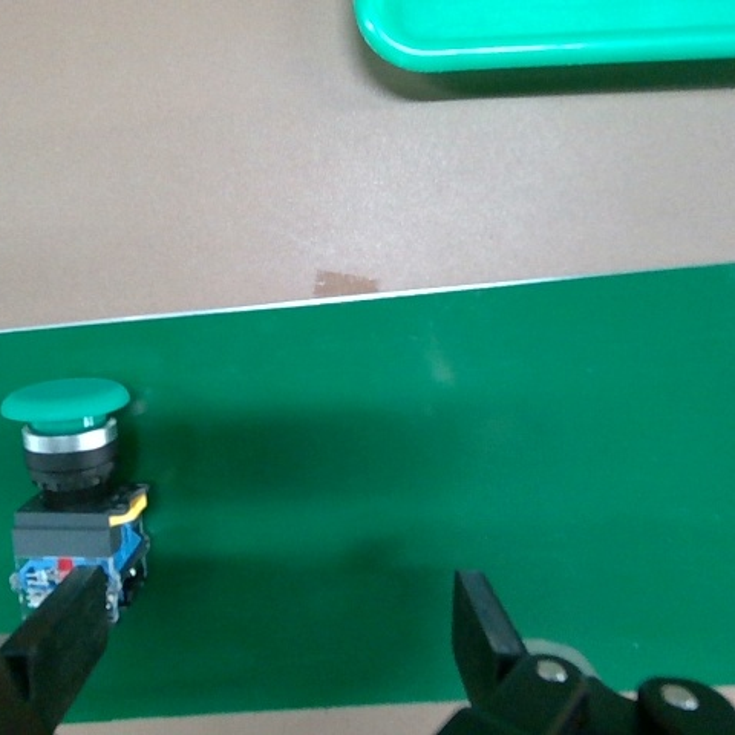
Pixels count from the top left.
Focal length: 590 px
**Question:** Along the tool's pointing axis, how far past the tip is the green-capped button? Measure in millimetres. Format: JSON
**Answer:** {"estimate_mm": 37}

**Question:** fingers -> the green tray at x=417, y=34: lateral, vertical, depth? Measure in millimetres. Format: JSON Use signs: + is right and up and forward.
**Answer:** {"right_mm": 52, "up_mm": 193, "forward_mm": 114}

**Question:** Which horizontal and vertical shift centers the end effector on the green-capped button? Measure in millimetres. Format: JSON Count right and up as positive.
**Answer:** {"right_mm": -70, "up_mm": 44}

